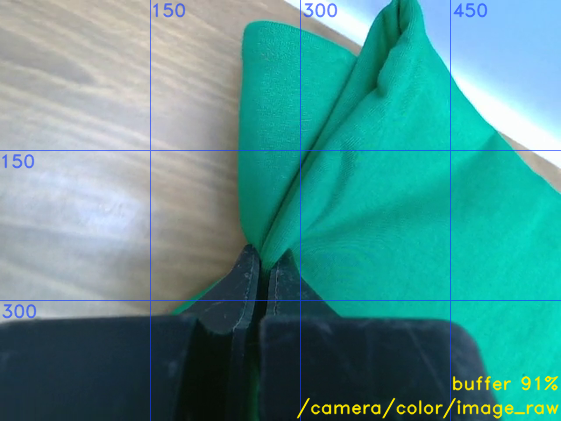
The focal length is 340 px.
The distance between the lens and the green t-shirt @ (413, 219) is 7 inches.
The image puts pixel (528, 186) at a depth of 8 inches.
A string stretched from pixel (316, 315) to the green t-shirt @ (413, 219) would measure 5 inches.
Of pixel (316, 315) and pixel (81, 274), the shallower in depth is pixel (316, 315).
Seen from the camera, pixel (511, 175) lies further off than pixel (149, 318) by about 7 inches.
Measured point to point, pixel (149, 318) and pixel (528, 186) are 10 inches apart.
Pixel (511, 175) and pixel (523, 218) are 1 inch apart.
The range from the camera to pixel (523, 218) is 8 inches.
